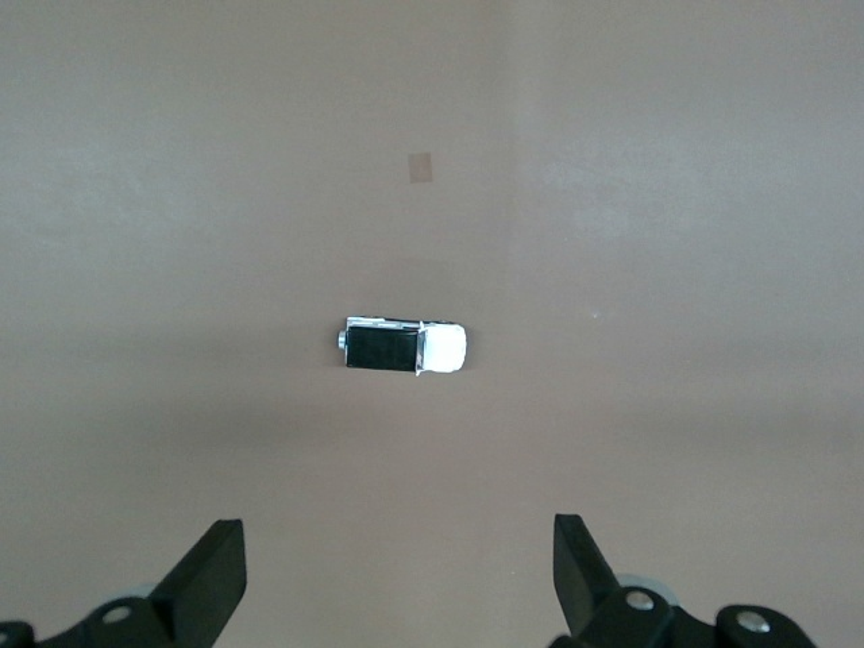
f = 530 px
Question: Is the robot's tool lined up with the jeep toy at (401, 347), allowing 4 cm of error? Yes or no?
Answer: yes

